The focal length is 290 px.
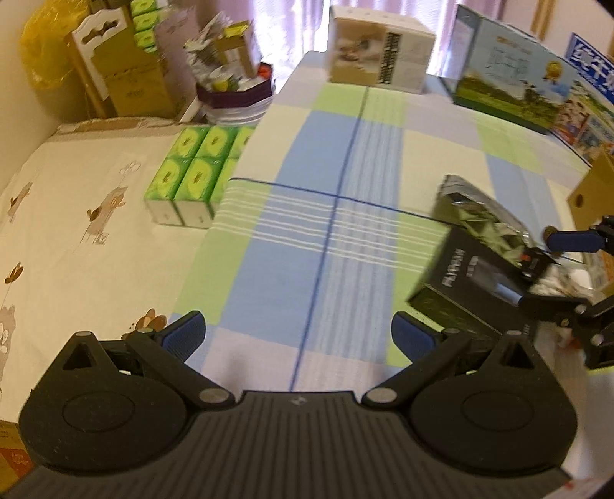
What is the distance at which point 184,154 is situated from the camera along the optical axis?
0.62 m

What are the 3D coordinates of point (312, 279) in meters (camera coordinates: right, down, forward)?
(0.012, 0.031, 0.263)

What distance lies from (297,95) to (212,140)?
0.972 feet

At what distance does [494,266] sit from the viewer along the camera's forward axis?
0.22 metres

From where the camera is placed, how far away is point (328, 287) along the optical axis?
25.9cm

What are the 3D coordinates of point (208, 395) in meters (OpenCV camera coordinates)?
(-0.022, 0.036, 0.060)

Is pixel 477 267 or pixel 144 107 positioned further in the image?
pixel 144 107

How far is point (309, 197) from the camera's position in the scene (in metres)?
0.32

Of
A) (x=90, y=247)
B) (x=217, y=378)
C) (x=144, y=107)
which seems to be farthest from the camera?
(x=144, y=107)

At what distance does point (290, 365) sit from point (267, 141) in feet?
0.93

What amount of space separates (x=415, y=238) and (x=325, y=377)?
0.563ft

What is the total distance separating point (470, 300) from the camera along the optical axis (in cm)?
20.4

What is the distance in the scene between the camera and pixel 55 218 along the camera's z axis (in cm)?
64.7

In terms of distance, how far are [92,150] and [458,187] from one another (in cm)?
110.8

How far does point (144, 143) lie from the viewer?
80.3cm

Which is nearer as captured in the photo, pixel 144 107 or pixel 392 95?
pixel 392 95

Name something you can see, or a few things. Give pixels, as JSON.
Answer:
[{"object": "brown cardboard box", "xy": [593, 192]}]

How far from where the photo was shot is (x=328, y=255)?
0.908ft
